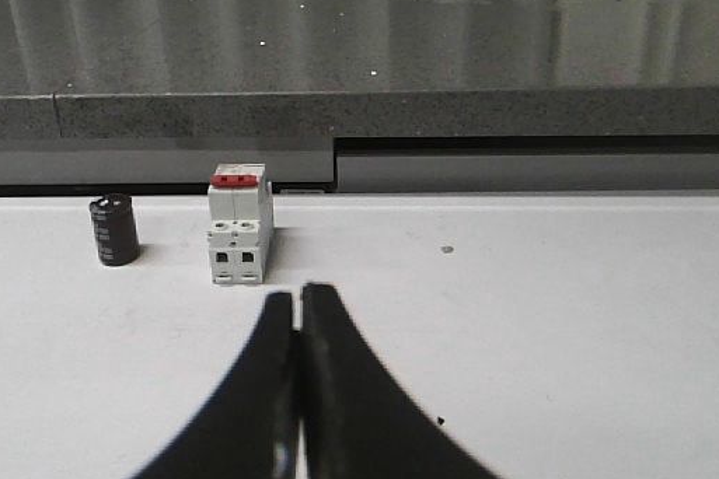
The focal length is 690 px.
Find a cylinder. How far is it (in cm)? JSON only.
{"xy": [111, 212], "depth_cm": 49.3}
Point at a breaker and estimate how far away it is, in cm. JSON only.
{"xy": [238, 235], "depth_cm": 46.4}
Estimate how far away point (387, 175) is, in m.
0.60
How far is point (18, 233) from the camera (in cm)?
56.3
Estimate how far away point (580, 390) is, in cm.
37.8
